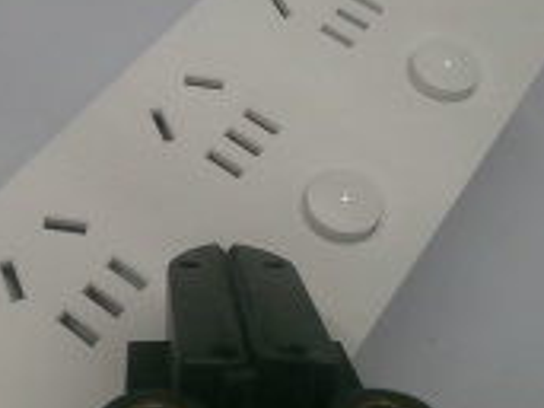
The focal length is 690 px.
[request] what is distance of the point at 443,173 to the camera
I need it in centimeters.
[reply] It's roughly 14.0 centimeters from the lens.
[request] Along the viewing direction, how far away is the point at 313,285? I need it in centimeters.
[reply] The camera is 12.1 centimeters from the point at 313,285.
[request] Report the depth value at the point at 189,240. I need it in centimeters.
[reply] Depth: 11.9 centimeters.
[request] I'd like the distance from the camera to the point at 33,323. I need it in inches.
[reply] Roughly 4.1 inches.
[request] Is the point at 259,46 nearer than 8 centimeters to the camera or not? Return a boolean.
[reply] false
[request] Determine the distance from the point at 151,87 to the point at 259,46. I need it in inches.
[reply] Just about 1.0 inches.
